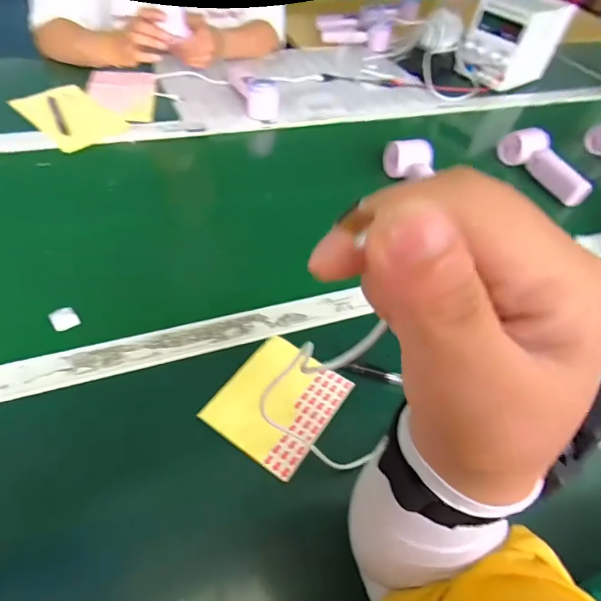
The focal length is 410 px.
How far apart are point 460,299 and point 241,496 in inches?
22.18

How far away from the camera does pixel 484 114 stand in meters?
1.07

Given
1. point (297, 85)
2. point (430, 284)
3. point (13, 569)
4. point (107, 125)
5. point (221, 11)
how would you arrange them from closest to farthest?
point (430, 284) → point (13, 569) → point (107, 125) → point (297, 85) → point (221, 11)

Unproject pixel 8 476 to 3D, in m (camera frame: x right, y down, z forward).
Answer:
(-0.334, 0.201, 0.445)

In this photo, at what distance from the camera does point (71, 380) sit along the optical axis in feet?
1.25

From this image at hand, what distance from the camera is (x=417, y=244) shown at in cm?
9.0

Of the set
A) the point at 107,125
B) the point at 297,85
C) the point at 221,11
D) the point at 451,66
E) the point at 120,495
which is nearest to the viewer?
the point at 120,495

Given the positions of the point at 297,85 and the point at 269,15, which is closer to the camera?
the point at 297,85

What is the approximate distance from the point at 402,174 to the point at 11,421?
2.080ft

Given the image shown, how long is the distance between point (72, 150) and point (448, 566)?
0.70 m

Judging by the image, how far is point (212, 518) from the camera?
0.55 metres

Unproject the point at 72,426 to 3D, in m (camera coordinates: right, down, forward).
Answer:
(-0.295, 0.163, 0.511)

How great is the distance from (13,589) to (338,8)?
1428 millimetres

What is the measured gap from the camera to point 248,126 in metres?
0.75

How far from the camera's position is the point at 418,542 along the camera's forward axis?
0.704 feet

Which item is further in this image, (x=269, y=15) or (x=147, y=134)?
(x=269, y=15)

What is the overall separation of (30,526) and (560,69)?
1.54 metres

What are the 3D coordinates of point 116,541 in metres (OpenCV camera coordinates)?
(-0.235, 0.308, 0.500)

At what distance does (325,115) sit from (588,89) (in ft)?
2.59

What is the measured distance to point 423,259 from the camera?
9.0 cm

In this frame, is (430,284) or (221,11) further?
(221,11)

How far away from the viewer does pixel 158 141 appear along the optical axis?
68.1 centimetres

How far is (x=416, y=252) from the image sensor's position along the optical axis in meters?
0.09
